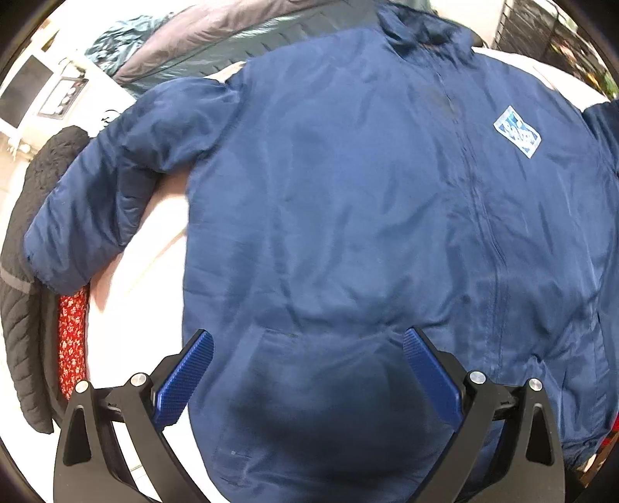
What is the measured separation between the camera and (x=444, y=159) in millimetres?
176

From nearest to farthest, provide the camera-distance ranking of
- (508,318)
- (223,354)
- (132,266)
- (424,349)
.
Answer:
(424,349) → (508,318) → (223,354) → (132,266)

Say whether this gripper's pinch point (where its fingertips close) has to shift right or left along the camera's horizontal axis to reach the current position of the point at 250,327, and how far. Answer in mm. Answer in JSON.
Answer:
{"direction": "left", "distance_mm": 47}

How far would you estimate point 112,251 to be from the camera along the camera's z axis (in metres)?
0.270

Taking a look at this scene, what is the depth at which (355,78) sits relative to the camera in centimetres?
21.2

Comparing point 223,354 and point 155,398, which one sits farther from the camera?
point 223,354

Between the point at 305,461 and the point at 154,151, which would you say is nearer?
the point at 305,461

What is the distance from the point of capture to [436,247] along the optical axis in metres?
0.170

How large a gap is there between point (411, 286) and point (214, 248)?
0.168 m

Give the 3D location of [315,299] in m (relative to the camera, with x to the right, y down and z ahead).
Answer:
(0.005, 0.031, 0.181)

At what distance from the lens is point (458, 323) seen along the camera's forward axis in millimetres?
145

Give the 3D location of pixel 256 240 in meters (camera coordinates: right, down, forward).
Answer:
(-0.044, -0.016, 0.198)

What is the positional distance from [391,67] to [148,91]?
0.323m

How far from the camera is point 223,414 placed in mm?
161

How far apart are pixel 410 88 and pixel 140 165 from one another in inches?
13.00

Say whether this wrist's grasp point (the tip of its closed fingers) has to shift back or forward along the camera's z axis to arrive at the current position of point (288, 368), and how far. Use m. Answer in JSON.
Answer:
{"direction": "forward", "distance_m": 0.041}

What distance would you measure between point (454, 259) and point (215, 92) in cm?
30.3

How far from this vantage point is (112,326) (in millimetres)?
254

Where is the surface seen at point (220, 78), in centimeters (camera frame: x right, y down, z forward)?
(-16.3, -33.5, 32.4)

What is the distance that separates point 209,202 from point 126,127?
17.2 cm

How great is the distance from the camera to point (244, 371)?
6.86 inches

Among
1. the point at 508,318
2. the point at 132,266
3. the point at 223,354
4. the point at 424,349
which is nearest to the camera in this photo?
the point at 424,349

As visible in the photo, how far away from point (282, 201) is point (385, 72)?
8.12 inches

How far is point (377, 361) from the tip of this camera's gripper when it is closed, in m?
0.071

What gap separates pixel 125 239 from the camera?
0.277 meters

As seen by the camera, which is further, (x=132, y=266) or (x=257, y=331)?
(x=132, y=266)

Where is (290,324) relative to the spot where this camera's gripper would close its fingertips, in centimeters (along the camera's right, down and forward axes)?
(-1.4, 1.5, 5.1)
